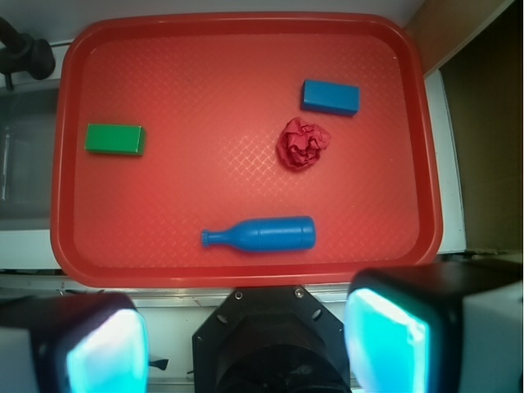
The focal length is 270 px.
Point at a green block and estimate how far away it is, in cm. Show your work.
Pixel: (115, 137)
Edge pixels: (86, 137), (144, 141)
Size in pixels = √((144 - 86)² + (141 - 137)²) = 58 px
Actual size ≈ 6.3 cm
Depth = focal length · actual size / size in pixels = 270 · 6.3 / 58 = 29.3 cm
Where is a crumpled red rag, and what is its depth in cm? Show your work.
Pixel: (304, 143)
Edge pixels: (286, 167), (315, 123)
Size in pixels = √((315 - 286)² + (167 - 123)²) = 53 px
Actual size ≈ 5.2 cm
Depth = focal length · actual size / size in pixels = 270 · 5.2 / 53 = 26.5 cm
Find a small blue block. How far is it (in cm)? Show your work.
Pixel: (330, 97)
Edge pixels: (303, 93), (360, 102)
Size in pixels = √((360 - 303)² + (102 - 93)²) = 58 px
Actual size ≈ 6.3 cm
Depth = focal length · actual size / size in pixels = 270 · 6.3 / 58 = 29.3 cm
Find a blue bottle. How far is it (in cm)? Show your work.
Pixel: (263, 234)
Edge pixels: (201, 239), (315, 232)
Size in pixels = √((315 - 201)² + (239 - 232)²) = 114 px
Actual size ≈ 11.1 cm
Depth = focal length · actual size / size in pixels = 270 · 11.1 / 114 = 26.3 cm
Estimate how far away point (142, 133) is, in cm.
28.4
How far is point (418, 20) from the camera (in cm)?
29.2
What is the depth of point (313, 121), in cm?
29.4
